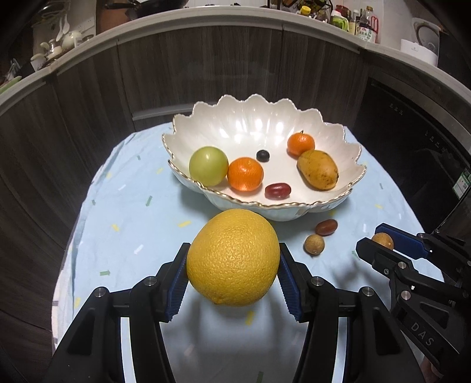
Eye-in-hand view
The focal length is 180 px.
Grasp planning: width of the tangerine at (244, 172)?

4.4 cm

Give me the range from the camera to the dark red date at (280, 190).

21.6 cm

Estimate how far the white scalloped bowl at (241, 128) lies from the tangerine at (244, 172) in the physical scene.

15.2 cm

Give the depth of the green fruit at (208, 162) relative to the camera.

19.7 cm

